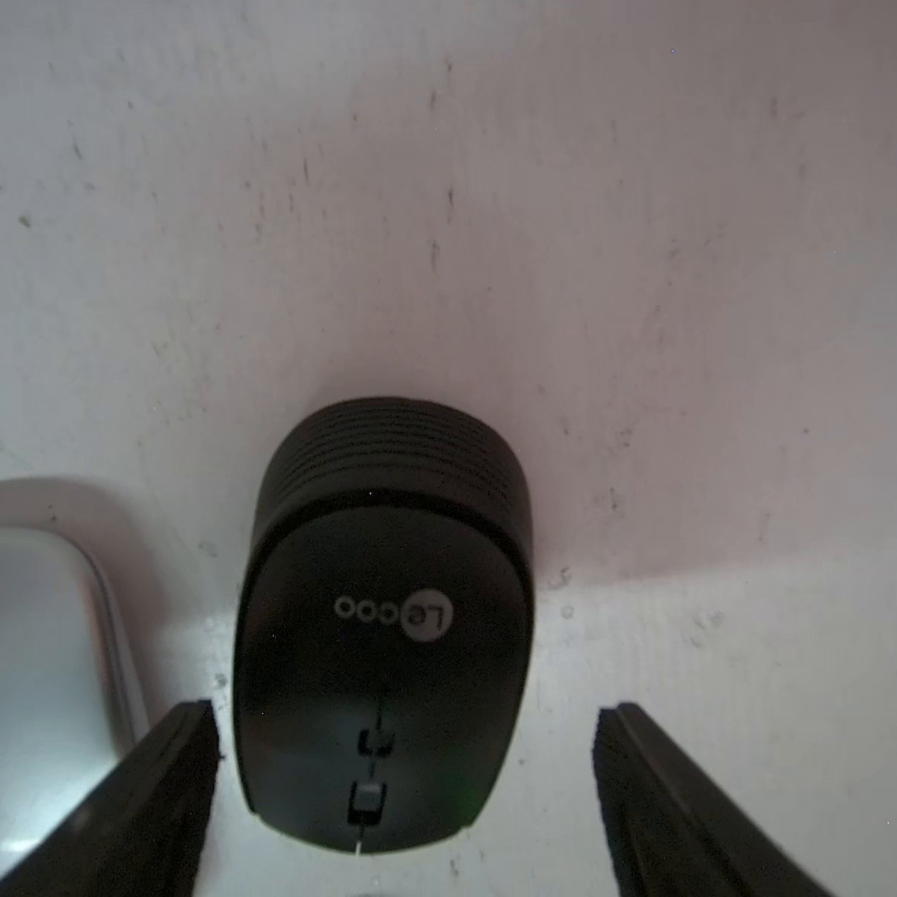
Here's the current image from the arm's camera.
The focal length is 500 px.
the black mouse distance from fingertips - 17mm
